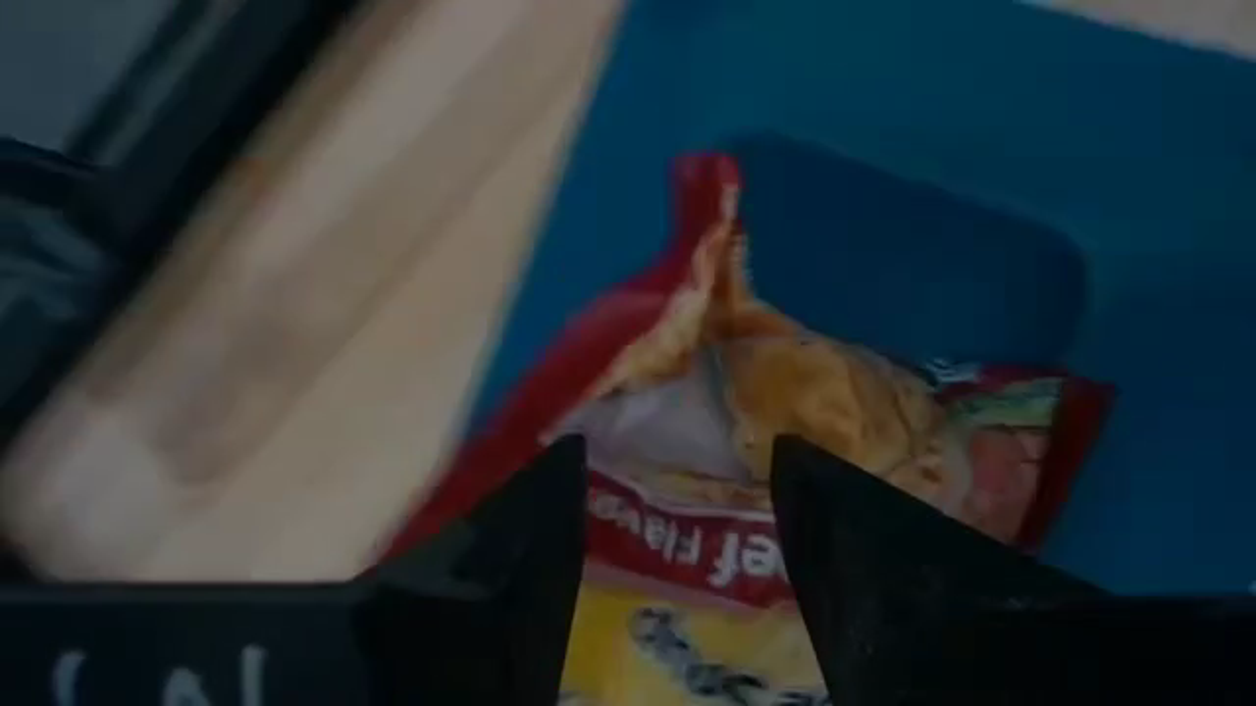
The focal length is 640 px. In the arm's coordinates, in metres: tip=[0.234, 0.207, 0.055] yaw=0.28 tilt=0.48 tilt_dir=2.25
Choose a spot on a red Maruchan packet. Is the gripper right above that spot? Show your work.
Red Maruchan packet: pixel (621, 379)
Spot straight below the gripper: (695, 466)
Gap right in the image ~ -0.012 m
Gap up in the image ~ 0.015 m
Image right, in the arm's axes = (cos(yaw), sin(yaw)) = (cos(0.28), sin(0.28)) = (0.961, 0.276)
Image up, in the arm's axes = (-sin(yaw), cos(yaw)) = (-0.276, 0.961)
Move = gap right * image right + gap up * image up = -0.012 * (0.961, 0.276) + 0.015 * (-0.276, 0.961) = (-0.016, 0.011) m
Goal = tip + move = (0.234, 0.207) + (-0.016, 0.011) = (0.218, 0.218) m
Length of the move = sqrt((-0.016)**2 + 0.011**2) = 0.019 m
Lined up (within 0.02 m)? 0.019 < 0.02, so yes
